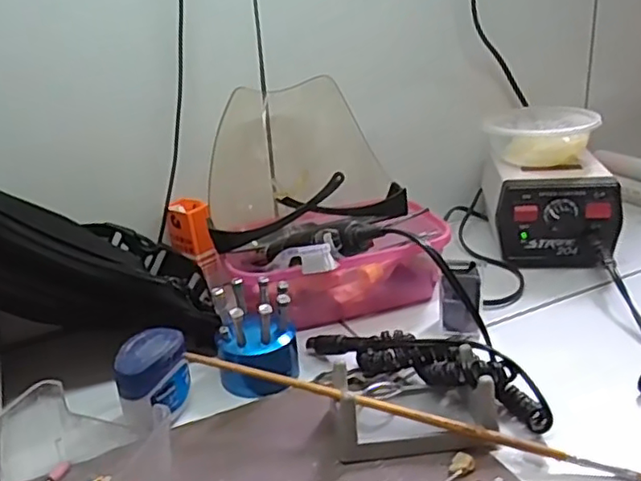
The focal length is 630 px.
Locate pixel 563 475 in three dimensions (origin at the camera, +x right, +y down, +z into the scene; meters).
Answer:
(0.140, 0.136, 0.375)

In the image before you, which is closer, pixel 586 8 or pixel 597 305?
pixel 597 305

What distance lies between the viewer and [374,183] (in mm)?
561

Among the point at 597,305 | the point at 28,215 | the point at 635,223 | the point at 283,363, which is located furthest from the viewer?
the point at 635,223

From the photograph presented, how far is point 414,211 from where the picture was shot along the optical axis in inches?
22.51

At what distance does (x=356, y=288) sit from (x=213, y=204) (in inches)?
5.49

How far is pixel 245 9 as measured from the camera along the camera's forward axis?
0.526 metres

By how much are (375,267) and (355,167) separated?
3.91 inches

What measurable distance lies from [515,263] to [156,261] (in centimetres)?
32.8

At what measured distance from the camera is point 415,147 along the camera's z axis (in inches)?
27.74

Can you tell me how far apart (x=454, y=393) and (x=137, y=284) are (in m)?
0.230

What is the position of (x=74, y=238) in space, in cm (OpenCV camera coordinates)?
(-17.0, -0.1, 42.2)

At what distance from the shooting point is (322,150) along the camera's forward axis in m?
0.561

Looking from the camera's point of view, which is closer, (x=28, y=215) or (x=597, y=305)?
(x=28, y=215)

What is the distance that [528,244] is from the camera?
0.586m

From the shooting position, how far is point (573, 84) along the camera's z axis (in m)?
0.756

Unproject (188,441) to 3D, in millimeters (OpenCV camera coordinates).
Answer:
(-85, 129, 401)

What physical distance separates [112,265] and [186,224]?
11.1 cm

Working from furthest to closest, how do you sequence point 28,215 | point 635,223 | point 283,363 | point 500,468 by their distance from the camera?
point 635,223, point 283,363, point 28,215, point 500,468

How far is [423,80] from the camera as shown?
67.2 cm

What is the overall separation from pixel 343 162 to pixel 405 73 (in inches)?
6.94

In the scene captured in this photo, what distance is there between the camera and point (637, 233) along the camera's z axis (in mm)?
708

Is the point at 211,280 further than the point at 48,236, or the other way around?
the point at 211,280
